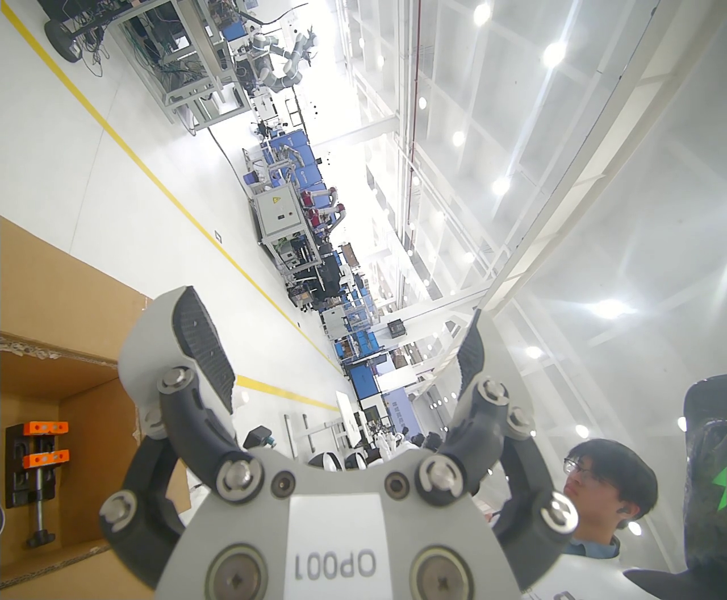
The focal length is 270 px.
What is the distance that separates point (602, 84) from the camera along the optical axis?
3169 millimetres

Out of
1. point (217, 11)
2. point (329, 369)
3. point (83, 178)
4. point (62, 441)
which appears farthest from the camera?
point (329, 369)

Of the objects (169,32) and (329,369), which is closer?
(169,32)

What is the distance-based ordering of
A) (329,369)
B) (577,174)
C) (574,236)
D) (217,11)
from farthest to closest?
1. (329,369)
2. (574,236)
3. (577,174)
4. (217,11)

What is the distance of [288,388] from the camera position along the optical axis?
11.302ft

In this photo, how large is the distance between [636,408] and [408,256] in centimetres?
669.4

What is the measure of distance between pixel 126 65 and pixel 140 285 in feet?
7.302

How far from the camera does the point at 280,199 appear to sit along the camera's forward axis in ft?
16.402

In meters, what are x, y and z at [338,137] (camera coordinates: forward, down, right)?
(7.940, -4.661, -0.206)

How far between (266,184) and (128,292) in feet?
19.108

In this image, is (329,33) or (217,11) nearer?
(217,11)

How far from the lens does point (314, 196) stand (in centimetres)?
538.8

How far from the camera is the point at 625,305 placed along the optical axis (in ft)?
13.308

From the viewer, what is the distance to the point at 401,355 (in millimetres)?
9666

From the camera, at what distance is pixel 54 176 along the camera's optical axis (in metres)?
1.191

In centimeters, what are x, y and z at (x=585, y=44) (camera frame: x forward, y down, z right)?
(315.0, -332.2, 319.3)

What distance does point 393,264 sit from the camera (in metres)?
9.456

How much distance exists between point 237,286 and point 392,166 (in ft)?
25.523

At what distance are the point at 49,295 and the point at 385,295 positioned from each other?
9514mm

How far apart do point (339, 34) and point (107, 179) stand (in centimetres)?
985.3

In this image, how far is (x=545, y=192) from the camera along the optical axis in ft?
15.632

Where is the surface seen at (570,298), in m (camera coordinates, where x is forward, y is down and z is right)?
(5.062, 0.071, 4.347)
